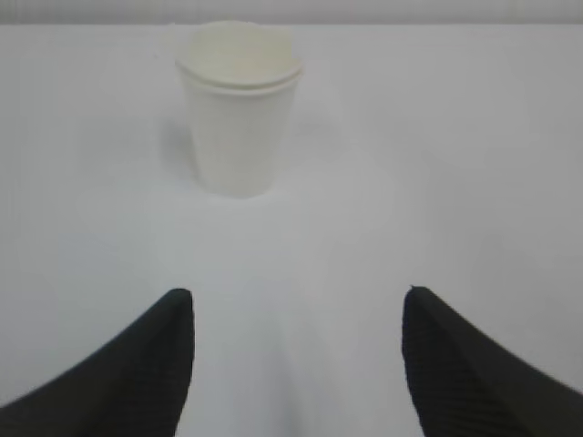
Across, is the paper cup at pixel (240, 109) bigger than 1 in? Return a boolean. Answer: true
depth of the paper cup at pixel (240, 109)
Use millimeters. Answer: Approximately 240 mm.
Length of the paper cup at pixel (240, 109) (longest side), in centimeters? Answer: It measures roughly 10.6 cm.
